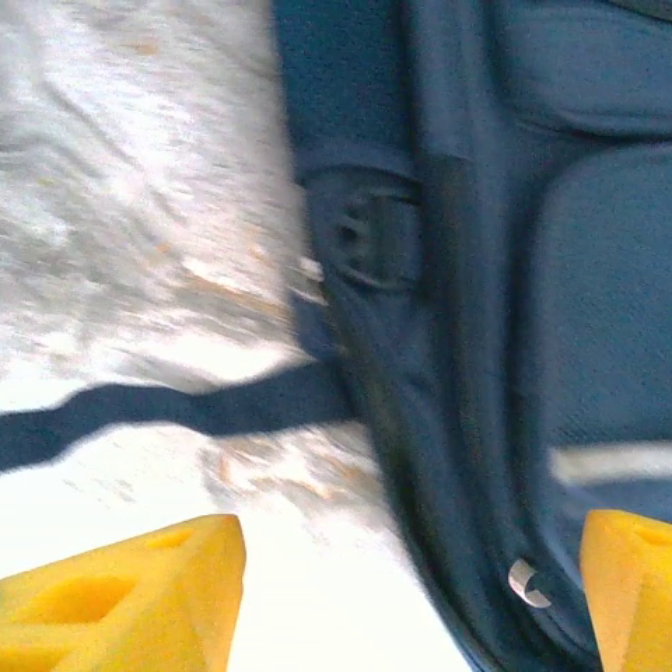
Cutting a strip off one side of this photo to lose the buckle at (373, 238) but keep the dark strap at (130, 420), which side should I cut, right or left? right
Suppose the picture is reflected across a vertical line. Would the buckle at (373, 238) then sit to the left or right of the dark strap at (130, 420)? left
